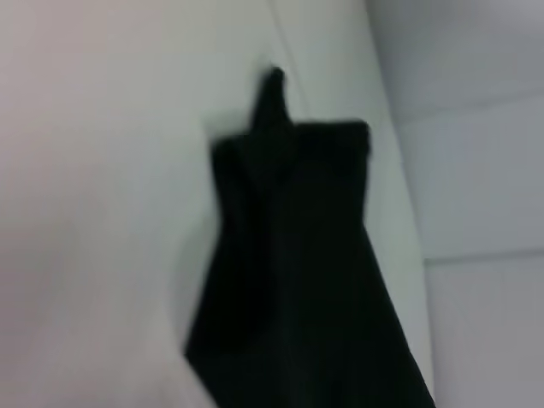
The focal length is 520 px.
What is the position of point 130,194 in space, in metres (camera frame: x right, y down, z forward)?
(-0.051, -0.003, 0.187)

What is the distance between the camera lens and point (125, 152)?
0.619ft

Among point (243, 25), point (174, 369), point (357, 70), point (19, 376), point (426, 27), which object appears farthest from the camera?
point (426, 27)

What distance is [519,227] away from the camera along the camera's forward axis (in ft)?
3.861

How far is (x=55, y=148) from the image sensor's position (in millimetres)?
155

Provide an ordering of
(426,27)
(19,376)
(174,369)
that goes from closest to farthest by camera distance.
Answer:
(19,376) → (174,369) → (426,27)

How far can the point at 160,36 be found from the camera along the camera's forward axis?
0.230 m

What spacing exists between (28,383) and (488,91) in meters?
1.053

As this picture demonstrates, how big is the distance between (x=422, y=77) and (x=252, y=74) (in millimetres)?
782

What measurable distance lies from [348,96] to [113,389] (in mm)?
580

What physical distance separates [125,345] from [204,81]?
5.77 inches

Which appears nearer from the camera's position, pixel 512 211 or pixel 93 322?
pixel 93 322

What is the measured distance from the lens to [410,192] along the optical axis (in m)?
1.207

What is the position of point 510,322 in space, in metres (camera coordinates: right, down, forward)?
(0.487, 0.244, 1.083)

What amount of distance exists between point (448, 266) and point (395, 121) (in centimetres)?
37.0

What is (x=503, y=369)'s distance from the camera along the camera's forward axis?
40.20 inches

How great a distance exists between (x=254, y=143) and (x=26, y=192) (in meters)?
0.170

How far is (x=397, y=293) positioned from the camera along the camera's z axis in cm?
80.8

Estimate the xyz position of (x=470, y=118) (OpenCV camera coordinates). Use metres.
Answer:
(0.401, -0.174, 1.072)

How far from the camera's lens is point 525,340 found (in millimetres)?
1047

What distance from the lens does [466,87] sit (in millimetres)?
1034

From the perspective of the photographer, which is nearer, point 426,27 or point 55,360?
point 55,360

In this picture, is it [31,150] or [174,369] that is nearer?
[31,150]
